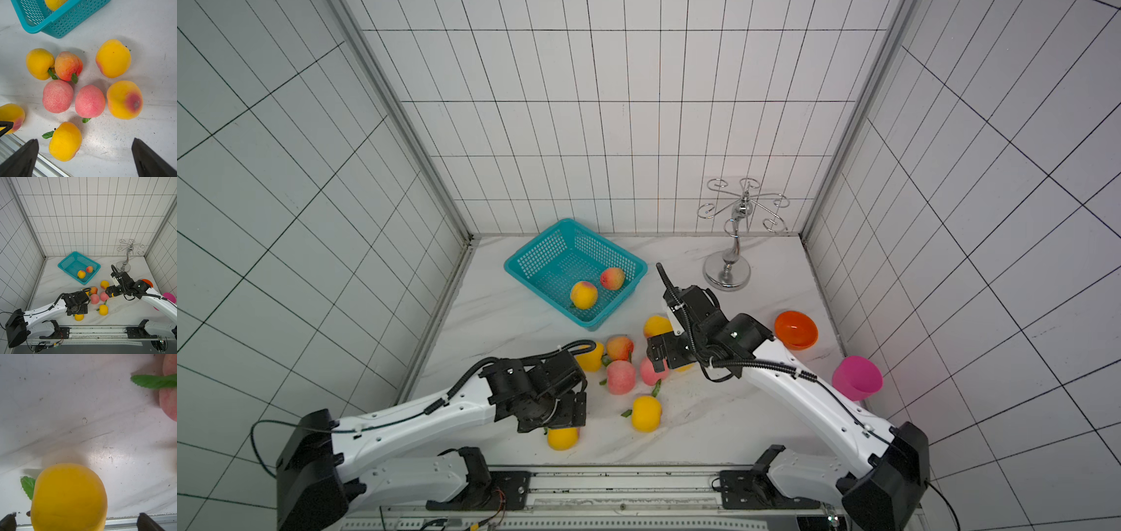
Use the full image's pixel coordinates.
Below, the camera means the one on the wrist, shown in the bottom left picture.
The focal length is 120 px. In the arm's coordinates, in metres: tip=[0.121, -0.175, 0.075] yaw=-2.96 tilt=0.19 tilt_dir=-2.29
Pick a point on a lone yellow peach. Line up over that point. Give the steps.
Lone yellow peach: at (68, 505)
Going straight down, the gripper lands at: (73, 518)
Offset right in the picture ≈ -0.003 m
Offset up in the picture ≈ 0.011 m
Picture right, in the arm's axes = (cos(yaw), sin(yaw)) = (cos(-2.96), sin(-2.96)) = (-0.984, -0.181)
Picture up, in the arm's axes = (-sin(yaw), cos(yaw)) = (0.181, -0.984)
Move = offset right × picture right + offset up × picture up = -0.003 × (-0.984, -0.181) + 0.011 × (0.181, -0.984) = (0.005, -0.010) m
Goal = tip + move = (0.121, -0.175) + (0.005, -0.010) = (0.126, -0.185) m
Distance to move = √(0.005² + (-0.010)²) = 0.011 m
Lined up to begin with (within 0.02 m)? 0.011 < 0.02, so yes
